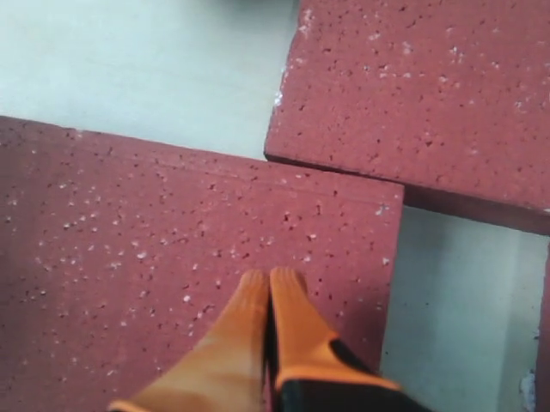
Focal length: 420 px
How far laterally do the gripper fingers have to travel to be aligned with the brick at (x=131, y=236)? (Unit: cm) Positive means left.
+5.3

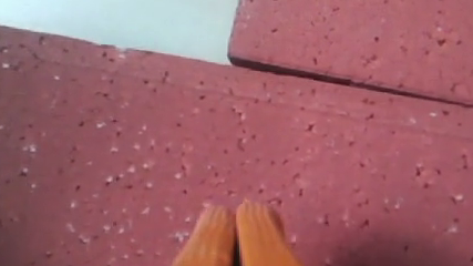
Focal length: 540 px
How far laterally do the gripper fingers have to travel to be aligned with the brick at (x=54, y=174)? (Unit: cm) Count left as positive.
+5.4

